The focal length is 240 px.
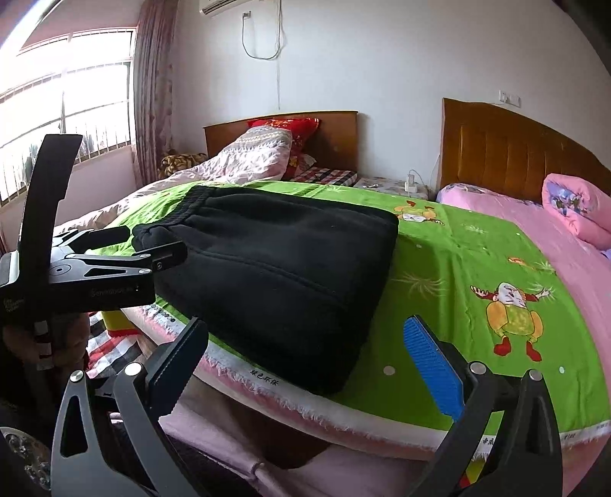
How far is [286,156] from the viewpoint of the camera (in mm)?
1351

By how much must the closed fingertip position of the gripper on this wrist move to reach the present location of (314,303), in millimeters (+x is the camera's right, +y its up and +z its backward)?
(4, 3, -25)

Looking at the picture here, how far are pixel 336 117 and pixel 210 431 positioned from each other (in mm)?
1799

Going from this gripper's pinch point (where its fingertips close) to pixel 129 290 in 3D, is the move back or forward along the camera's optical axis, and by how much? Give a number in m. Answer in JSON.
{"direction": "back", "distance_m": 0.028}

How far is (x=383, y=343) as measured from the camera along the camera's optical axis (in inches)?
7.59

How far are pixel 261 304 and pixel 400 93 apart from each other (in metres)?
1.722

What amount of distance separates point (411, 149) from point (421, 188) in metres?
0.326

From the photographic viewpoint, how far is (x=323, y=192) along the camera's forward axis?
0.602 metres

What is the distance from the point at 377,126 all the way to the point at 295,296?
65.94 inches

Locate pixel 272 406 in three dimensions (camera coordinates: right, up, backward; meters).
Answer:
(-0.026, -0.113, -0.146)

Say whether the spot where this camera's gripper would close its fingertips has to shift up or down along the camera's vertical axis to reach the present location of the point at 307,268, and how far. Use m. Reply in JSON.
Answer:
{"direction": "up", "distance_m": 0.024}

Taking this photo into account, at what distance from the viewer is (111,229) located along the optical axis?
0.180m

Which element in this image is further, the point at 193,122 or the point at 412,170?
the point at 193,122

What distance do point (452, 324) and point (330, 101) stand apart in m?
1.763

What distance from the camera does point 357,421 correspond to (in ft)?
0.431

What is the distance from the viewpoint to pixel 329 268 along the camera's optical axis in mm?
195

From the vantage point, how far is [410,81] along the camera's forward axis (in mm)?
1177

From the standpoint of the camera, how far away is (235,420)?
0.241 meters

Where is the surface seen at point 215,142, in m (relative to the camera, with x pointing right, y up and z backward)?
(-0.910, 1.092, -2.000)

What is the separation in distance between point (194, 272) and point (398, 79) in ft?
5.720

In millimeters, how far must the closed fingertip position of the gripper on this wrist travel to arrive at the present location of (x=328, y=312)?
25

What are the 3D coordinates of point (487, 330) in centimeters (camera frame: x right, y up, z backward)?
(19.2, -8.2, -18.6)

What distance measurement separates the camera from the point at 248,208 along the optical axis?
31.1 centimetres

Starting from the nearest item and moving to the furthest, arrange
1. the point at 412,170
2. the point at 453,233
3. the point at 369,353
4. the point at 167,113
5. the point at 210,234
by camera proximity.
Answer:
the point at 369,353
the point at 210,234
the point at 453,233
the point at 412,170
the point at 167,113

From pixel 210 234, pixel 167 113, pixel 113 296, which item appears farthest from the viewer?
pixel 167 113

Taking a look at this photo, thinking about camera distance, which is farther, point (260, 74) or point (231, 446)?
point (260, 74)

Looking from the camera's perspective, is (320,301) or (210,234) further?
(210,234)
